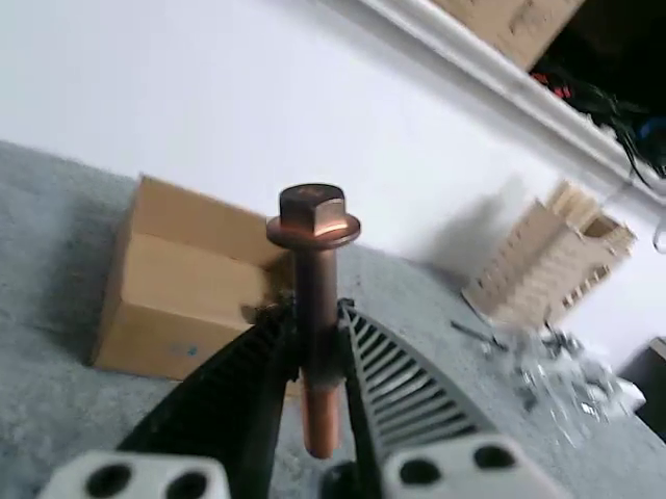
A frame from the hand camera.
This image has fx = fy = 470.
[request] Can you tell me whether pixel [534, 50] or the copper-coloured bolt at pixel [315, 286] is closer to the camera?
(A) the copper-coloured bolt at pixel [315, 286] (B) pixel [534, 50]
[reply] A
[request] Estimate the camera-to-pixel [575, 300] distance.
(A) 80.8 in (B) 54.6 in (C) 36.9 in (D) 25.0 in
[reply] D
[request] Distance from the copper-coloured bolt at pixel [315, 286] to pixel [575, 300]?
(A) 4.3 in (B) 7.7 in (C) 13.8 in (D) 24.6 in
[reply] D
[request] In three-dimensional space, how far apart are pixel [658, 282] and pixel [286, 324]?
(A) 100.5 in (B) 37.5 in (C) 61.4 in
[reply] B
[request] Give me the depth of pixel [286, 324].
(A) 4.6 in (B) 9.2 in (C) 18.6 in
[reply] A
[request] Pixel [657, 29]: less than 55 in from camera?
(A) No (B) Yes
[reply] B
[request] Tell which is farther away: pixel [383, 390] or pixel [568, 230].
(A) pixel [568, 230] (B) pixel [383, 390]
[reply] A
